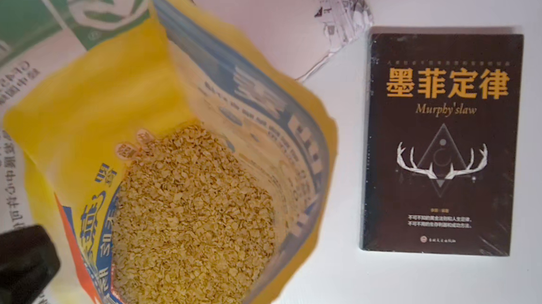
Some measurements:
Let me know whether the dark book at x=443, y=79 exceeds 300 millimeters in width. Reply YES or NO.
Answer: NO
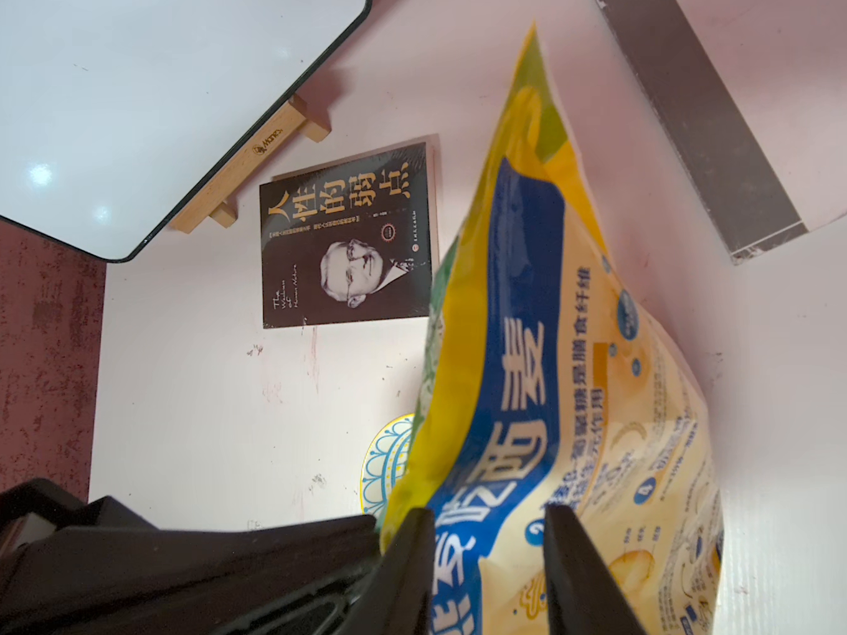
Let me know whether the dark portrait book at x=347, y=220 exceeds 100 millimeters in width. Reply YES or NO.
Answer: YES
